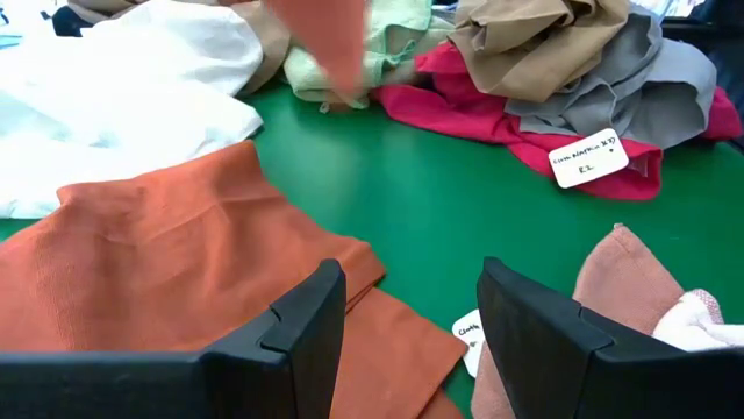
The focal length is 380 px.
| the orange cloth at pixel (166,251) horizontal side vs hand | left |
| the tan towel at pixel (530,42) horizontal side vs hand | right |
| vertical fingertip jog to the tan towel at pixel (530,42) in wrist frame (inches) | 3 up |
| Wrist-cam up/down from the gripper axis toward the pale green towel at pixel (407,33) | up |
